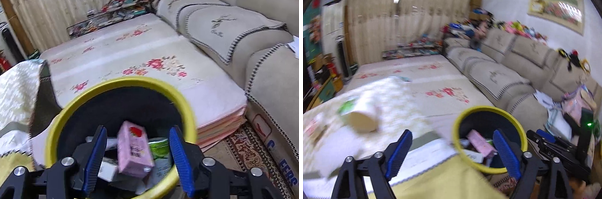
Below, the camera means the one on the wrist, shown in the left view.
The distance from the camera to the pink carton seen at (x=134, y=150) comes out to 28.4 cm.
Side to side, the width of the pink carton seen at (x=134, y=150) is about 6.2 cm.
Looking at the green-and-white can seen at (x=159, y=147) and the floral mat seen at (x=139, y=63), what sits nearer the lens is the green-and-white can.
